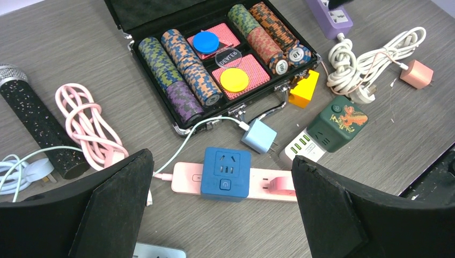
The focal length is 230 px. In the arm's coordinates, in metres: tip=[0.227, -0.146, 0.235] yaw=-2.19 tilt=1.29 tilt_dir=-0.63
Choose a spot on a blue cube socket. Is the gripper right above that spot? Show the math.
Blue cube socket: pixel (225, 184)
Going straight down, the gripper lands at: (217, 192)
Offset right in the image ≈ 0.010 m
Offset up in the image ≈ 0.011 m
Image right, in the arm's axes = (cos(yaw), sin(yaw)) = (cos(-2.19), sin(-2.19)) = (-0.580, -0.814)
Image up, in the arm's axes = (-sin(yaw), cos(yaw)) = (0.814, -0.580)
Move = offset right × image right + offset up × image up = 0.010 × (-0.580, -0.814) + 0.011 × (0.814, -0.580) = (0.003, -0.015) m
Goal = tip + move = (0.227, -0.146) + (0.003, -0.015) = (0.230, -0.161) m
Distance to move = √(0.003² + (-0.015)²) = 0.015 m
Lined up (within 0.02 m)? 0.015 < 0.02, so yes
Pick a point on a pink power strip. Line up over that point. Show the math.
Pink power strip: pixel (270, 182)
Going straight down, the gripper lands at: (217, 192)
Offset right in the image ≈ 0.075 m
Offset up in the image ≈ 0.020 m
Image right, in the arm's axes = (cos(yaw), sin(yaw)) = (cos(-2.19), sin(-2.19)) = (-0.580, -0.814)
Image up, in the arm's axes = (-sin(yaw), cos(yaw)) = (0.814, -0.580)
Move = offset right × image right + offset up × image up = 0.075 × (-0.580, -0.814) + 0.020 × (0.814, -0.580) = (-0.027, -0.073) m
Goal = tip + move = (0.227, -0.146) + (-0.027, -0.073) = (0.200, -0.219) m
Distance to move = √((-0.027)² + (-0.073)²) = 0.078 m
Lined up before the move (within 0.02 m)? 0.078 ≥ 0.02, so no
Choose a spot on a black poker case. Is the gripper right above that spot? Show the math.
Black poker case: pixel (144, 17)
Going straight down, the gripper lands at: (217, 192)
Offset right in the image ≈ -0.138 m
Offset up in the image ≈ 0.312 m
Image right, in the arm's axes = (cos(yaw), sin(yaw)) = (cos(-2.19), sin(-2.19)) = (-0.580, -0.814)
Image up, in the arm's axes = (-sin(yaw), cos(yaw)) = (0.814, -0.580)
Move = offset right × image right + offset up × image up = -0.138 × (-0.580, -0.814) + 0.312 × (0.814, -0.580) = (0.334, -0.069) m
Goal = tip + move = (0.227, -0.146) + (0.334, -0.069) = (0.561, -0.215) m
Distance to move = √(0.334² + (-0.069)²) = 0.341 m
Lined up (within 0.02 m)? 0.341 ≥ 0.02, so no
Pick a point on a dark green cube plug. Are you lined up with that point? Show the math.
Dark green cube plug: pixel (340, 121)
Going straight down, the gripper lands at: (217, 192)
Offset right in the image ≈ 0.168 m
Offset up in the image ≈ 0.098 m
Image right, in the arm's axes = (cos(yaw), sin(yaw)) = (cos(-2.19), sin(-2.19)) = (-0.580, -0.814)
Image up, in the arm's axes = (-sin(yaw), cos(yaw)) = (0.814, -0.580)
Move = offset right × image right + offset up × image up = 0.168 × (-0.580, -0.814) + 0.098 × (0.814, -0.580) = (-0.018, -0.194) m
Goal = tip + move = (0.227, -0.146) + (-0.018, -0.194) = (0.209, -0.340) m
Distance to move = √((-0.018)² + (-0.194)²) = 0.195 m
Lined up (within 0.02 m)? 0.195 ≥ 0.02, so no
